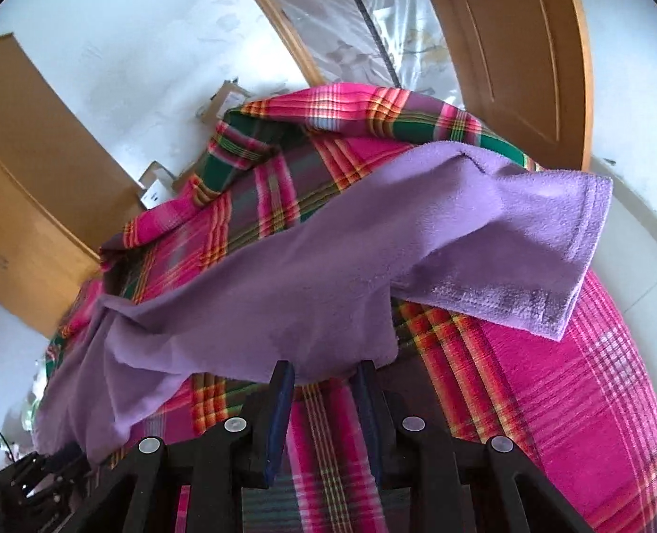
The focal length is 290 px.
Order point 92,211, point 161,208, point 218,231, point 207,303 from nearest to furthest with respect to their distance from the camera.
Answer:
point 207,303, point 218,231, point 161,208, point 92,211

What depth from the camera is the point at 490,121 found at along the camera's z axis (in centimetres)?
124.9

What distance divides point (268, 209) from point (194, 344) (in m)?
0.145

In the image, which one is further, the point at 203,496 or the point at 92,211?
the point at 92,211

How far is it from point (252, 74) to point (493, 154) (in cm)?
122.9

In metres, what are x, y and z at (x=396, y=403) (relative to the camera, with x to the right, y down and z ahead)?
(0.022, 0.043, 0.084)

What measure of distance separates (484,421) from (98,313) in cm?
34.5

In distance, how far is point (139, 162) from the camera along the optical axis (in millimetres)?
1137

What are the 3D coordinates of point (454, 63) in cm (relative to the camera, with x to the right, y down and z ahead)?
(71.6, -119.8, 126.2)

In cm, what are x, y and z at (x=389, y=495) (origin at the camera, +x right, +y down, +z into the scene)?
(2.5, 9.2, 8.9)

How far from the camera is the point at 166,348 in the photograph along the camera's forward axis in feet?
0.529

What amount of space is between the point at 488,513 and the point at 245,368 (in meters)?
0.123

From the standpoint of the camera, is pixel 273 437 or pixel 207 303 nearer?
pixel 273 437

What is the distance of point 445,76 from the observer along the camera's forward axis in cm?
135.3

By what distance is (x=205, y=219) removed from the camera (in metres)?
0.313

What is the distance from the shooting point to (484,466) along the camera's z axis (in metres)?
0.056

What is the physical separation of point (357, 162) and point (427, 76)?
1.608 meters

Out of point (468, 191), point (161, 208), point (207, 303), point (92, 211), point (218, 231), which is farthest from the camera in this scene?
point (92, 211)

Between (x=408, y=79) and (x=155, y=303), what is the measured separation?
67.05 inches

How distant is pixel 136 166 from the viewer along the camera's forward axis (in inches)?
45.09

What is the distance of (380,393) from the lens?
0.088m

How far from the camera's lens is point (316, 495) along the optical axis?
3.93 inches

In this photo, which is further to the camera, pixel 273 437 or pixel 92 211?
pixel 92 211
